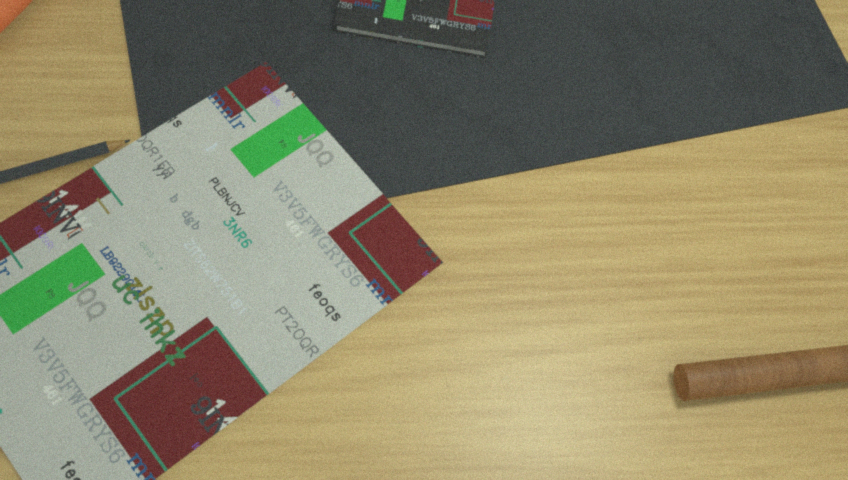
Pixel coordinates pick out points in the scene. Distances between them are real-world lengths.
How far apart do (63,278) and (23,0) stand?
0.23m

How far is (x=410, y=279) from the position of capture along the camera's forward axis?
24.06 inches

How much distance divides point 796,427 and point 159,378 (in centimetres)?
42.6

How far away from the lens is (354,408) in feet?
1.88

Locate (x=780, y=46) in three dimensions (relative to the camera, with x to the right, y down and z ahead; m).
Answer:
(0.293, -0.159, 0.723)

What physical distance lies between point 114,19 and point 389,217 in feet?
0.88

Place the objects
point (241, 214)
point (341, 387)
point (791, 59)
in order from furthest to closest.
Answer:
point (791, 59), point (241, 214), point (341, 387)

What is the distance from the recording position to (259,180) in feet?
2.07

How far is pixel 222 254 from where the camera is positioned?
60.6cm

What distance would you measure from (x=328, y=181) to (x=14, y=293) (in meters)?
0.22

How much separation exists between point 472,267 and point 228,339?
17.5 centimetres

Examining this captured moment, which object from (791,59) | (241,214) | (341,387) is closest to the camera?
(341,387)

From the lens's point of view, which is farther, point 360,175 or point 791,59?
point 791,59

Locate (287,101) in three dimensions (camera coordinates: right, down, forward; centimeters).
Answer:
(-10.2, -10.4, 66.0)

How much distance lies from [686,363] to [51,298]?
1.394 feet

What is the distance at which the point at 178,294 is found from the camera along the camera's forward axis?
592mm

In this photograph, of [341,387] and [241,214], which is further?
[241,214]

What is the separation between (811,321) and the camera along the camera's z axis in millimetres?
628

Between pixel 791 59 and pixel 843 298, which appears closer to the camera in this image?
pixel 843 298

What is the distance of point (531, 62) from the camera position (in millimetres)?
694

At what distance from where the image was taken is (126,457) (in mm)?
547

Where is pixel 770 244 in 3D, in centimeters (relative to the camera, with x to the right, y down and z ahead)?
(25.7, 0.3, 65.0)

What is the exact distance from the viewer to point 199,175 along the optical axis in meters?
0.63
